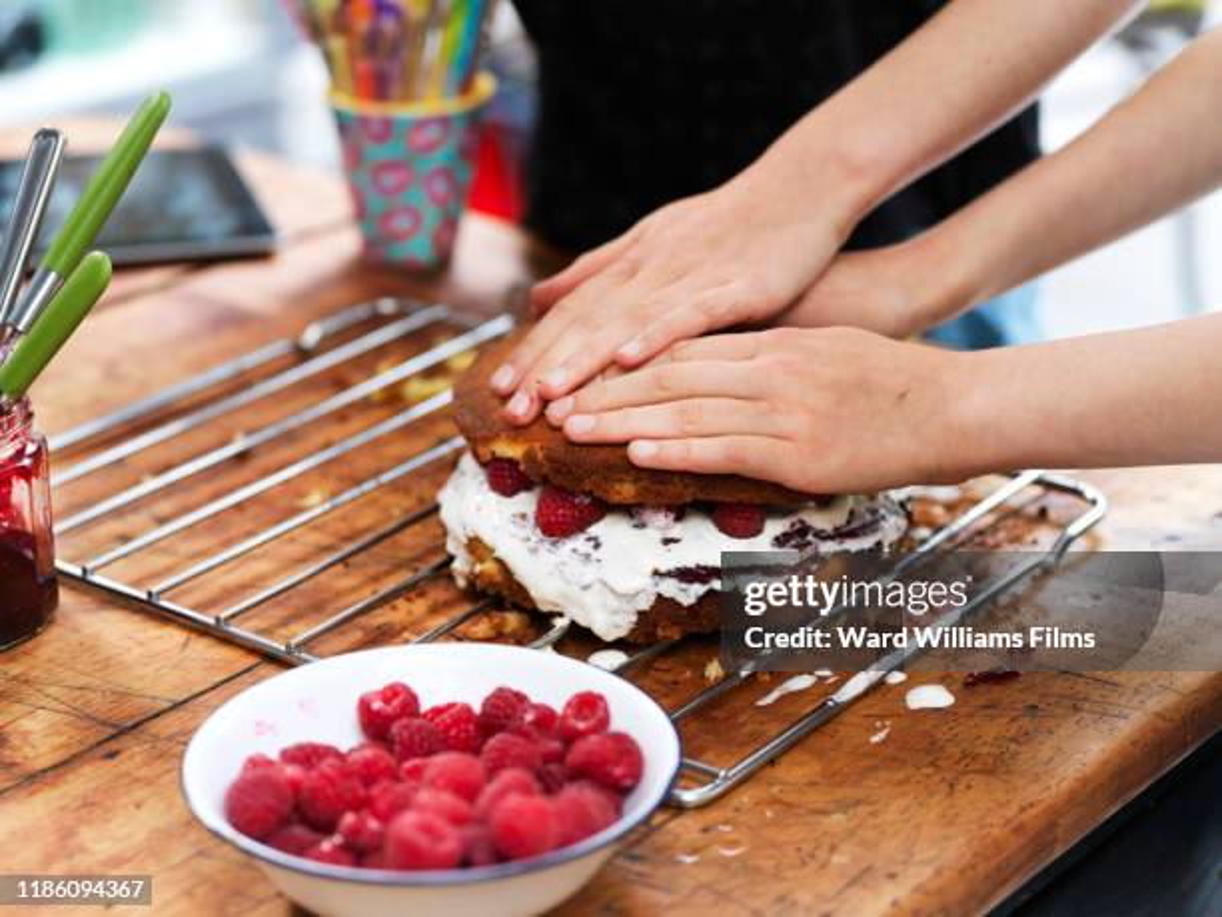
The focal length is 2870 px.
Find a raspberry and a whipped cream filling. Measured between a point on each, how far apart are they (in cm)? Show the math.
Raspberry: at (422, 842), depth ≈ 91.4 cm
Whipped cream filling: at (637, 548), depth ≈ 112.3 cm
Offset across the image ≈ 11.2 cm
Depth offset = 112.3 - 91.4 = 20.9 cm
Distance = sqrt(offset across the image^2 + depth offset^2) = sqrt(11.2^2 + 20.9^2) = 23.7 cm
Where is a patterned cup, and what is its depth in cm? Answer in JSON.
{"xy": [410, 172], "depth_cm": 148.6}
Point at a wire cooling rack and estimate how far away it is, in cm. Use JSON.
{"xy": [308, 402], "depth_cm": 133.6}
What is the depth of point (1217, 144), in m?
1.25
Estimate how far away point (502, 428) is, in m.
1.15
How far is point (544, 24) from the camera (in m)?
1.47
